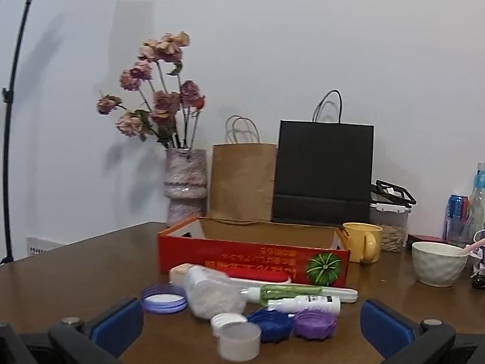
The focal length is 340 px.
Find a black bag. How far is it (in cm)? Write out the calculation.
Location: (323, 172)
Endpoints: (277, 154), (371, 160)
Size in pixels = √((371 − 277)² + (160 − 154)²) = 94 px
Real size ≈ 24.5 cm
Distance = focal length × real size ÷ size in pixels = 340 × 24.5 ÷ 94 = 88.6 cm
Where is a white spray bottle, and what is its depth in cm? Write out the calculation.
Location: (309, 305)
Endpoints: (268, 302), (340, 306)
Size in pixels = √((340 − 268)² + (306 − 302)²) = 72 px
Real size ≈ 9.5 cm
Distance = focal length × real size ÷ size in pixels = 340 × 9.5 ÷ 72 = 44.9 cm
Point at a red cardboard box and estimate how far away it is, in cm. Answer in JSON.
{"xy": [253, 257], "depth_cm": 53.8}
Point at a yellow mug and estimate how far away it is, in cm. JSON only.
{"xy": [363, 242], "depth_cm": 69.5}
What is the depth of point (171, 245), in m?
0.558
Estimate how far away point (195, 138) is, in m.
1.029
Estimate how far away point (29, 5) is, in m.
0.785
